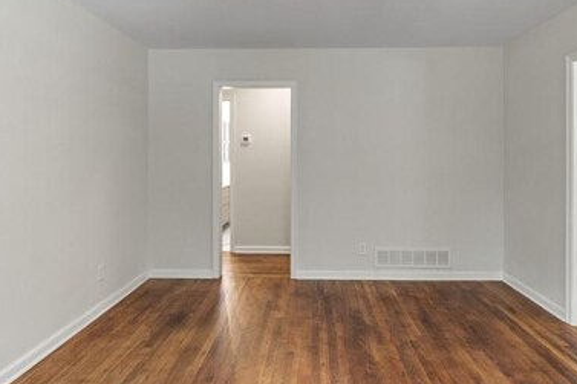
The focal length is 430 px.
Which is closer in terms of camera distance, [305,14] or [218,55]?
[305,14]

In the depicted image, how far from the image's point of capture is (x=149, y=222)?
465 cm

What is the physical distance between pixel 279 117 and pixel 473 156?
2589mm

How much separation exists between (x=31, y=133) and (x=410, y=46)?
3.49m

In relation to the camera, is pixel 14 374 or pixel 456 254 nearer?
pixel 14 374

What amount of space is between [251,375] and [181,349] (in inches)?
24.4

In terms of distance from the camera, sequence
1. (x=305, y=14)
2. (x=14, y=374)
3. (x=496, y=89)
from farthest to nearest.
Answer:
1. (x=496, y=89)
2. (x=305, y=14)
3. (x=14, y=374)

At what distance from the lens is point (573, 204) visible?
10.4 feet

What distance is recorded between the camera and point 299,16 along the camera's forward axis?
332cm

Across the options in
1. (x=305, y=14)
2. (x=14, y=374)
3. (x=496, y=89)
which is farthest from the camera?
(x=496, y=89)

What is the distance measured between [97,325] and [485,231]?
376 cm

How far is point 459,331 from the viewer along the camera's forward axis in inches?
127

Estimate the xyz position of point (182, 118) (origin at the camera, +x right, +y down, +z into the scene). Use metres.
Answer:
(-1.12, -0.80, 4.55)

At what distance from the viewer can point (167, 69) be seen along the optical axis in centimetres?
452

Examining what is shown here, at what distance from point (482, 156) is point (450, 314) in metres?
1.77

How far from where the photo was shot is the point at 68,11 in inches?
119

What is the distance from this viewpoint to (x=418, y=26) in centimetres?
360

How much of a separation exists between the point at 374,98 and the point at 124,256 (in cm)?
294

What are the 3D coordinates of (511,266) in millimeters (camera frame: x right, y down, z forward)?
(2262, 743, 4283)

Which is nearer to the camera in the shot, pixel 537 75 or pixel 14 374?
pixel 14 374

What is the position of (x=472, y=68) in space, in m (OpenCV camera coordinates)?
(1.94, -1.31, 4.33)

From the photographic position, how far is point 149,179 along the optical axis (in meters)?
4.62

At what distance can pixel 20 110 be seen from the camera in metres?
2.60
